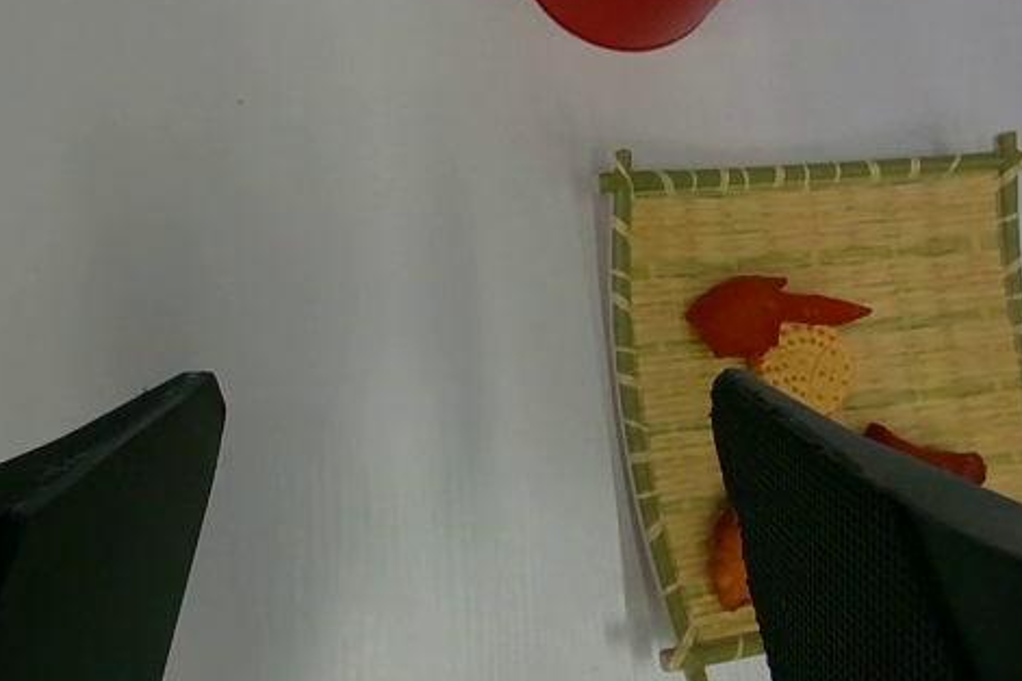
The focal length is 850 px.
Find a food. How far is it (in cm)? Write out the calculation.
Position in the image: (812, 363)
Edges: (780, 344), (850, 384)
Span in the image = sqrt((850 - 780)^2 + (384 - 344)^2) = 81 px
Real span ≈ 3.7 cm
Distance = focal length * real span / span in the image = 850 * 3.7 / 81 = 38.8 cm
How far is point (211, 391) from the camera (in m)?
0.148
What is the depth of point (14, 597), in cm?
8.4
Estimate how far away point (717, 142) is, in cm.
40.3
